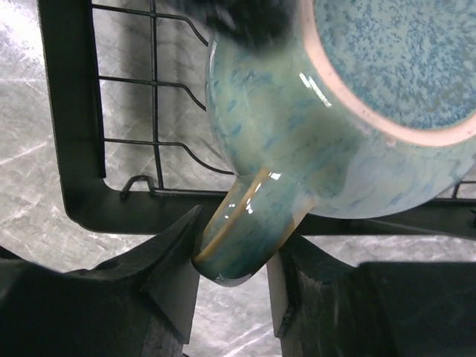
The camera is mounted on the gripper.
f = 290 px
Prompt: If someone dragged the dish rack near (105,210) to the small pale teal cup near (347,122), would that drag bring the object closer to the camera or farther from it? Format: JSON
Response: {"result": "closer"}

Prompt: is the robot hand on the right or left of the dish rack near (105,210) in this shot? Format: JSON
Response: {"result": "right"}

Prompt: Which side is the small pale teal cup near (347,122) on compared to the dish rack near (105,210) in the image, right or left? Format: JSON
Response: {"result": "right"}

